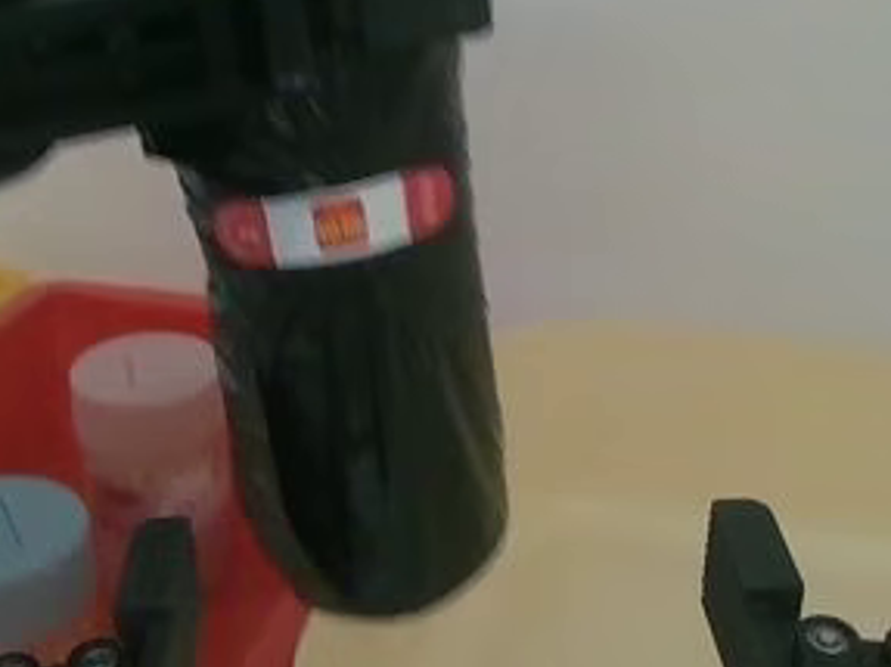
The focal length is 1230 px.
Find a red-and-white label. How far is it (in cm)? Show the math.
Position in the image: (336, 224)
Opposite edges: (219, 243), (455, 203)
Size in pixels = √((455 - 219)² + (243 - 203)²) = 239 px
Actual size ≈ 3.3 cm
Distance = focal length × actual size / size in pixels = 1230 × 3.3 / 239 = 17.0 cm
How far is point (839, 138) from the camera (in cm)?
41.9
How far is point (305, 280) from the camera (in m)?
0.166
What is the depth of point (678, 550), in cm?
42.7
